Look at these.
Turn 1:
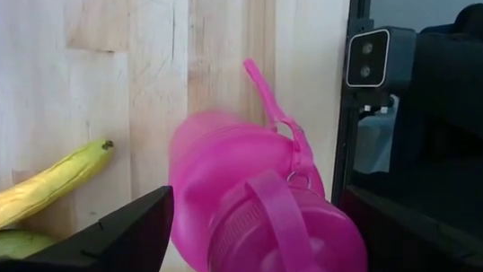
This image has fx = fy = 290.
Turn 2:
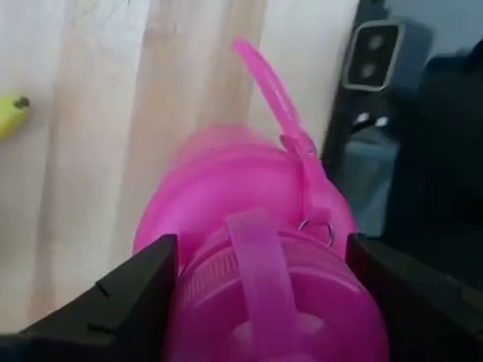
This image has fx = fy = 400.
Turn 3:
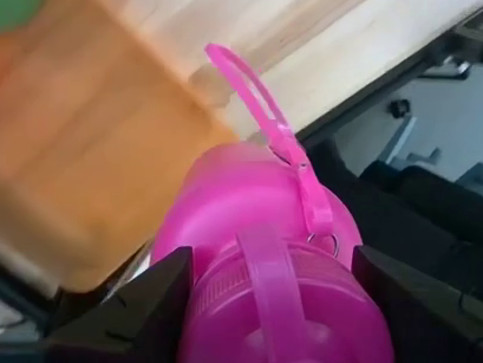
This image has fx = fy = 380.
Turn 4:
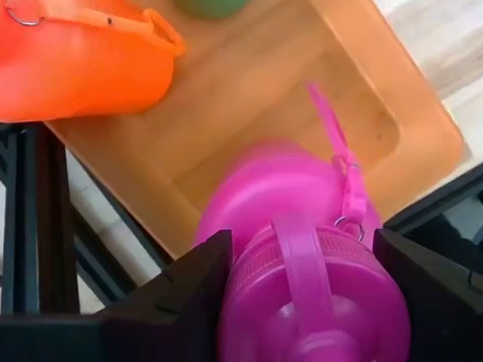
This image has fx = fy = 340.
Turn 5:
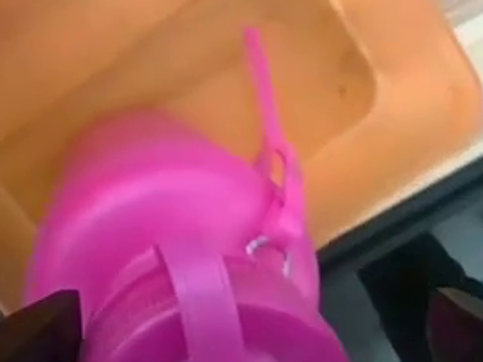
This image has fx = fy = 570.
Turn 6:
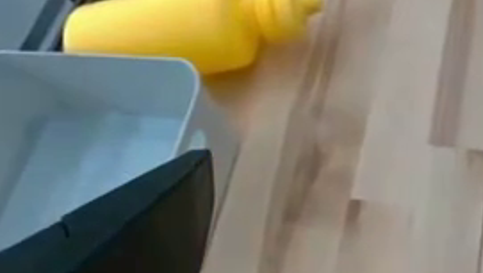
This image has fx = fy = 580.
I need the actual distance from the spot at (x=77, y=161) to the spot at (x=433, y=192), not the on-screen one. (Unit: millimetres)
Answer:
275 millimeters
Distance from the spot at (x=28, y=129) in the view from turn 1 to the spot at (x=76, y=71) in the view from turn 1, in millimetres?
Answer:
57 millimeters
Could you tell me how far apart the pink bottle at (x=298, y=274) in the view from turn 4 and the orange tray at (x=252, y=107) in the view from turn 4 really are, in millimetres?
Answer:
203 millimeters
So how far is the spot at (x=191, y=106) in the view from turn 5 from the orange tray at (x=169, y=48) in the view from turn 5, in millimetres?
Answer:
27 millimeters
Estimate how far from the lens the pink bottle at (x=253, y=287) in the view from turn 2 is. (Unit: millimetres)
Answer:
71 millimeters
